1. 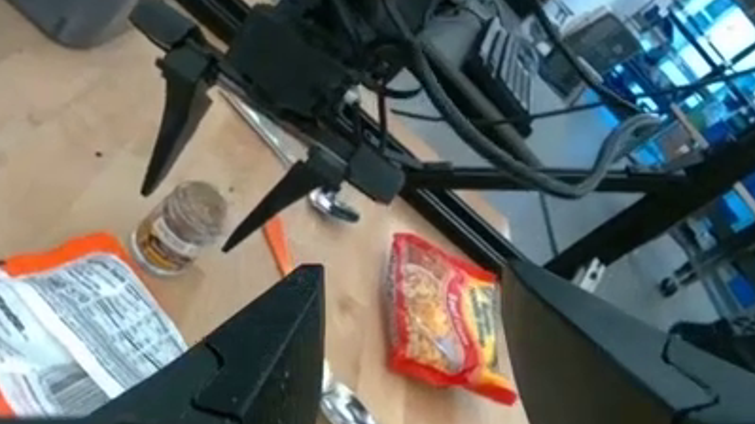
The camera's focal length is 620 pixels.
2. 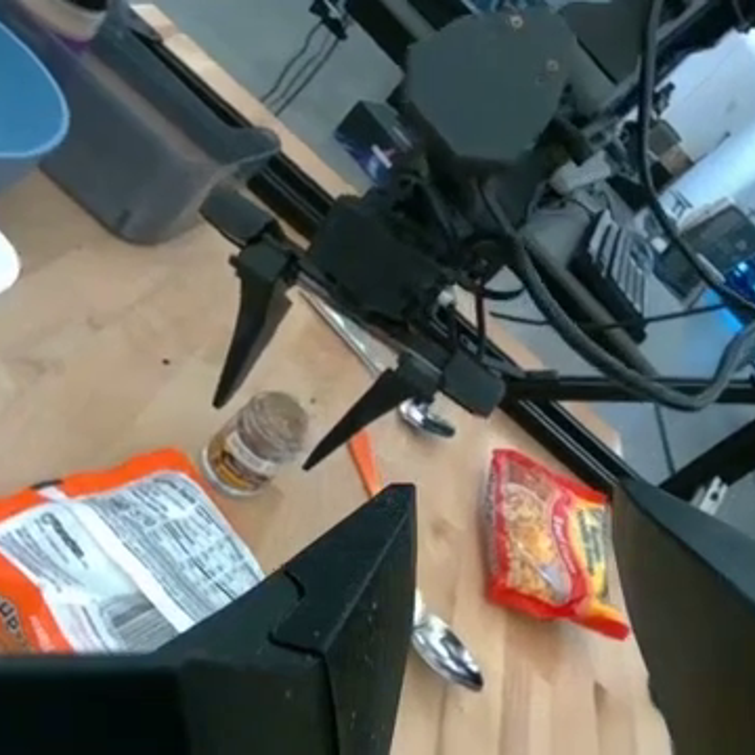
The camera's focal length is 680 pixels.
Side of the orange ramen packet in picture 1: left.
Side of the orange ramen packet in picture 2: left.
